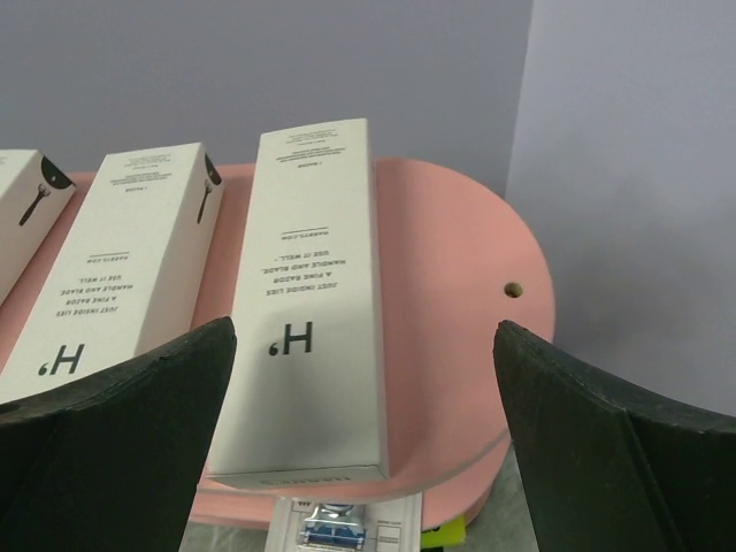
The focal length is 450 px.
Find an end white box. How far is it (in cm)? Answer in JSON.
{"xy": [316, 299], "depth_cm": 17.1}
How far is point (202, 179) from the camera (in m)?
0.235
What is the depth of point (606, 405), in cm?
7.9
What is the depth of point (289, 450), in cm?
14.3
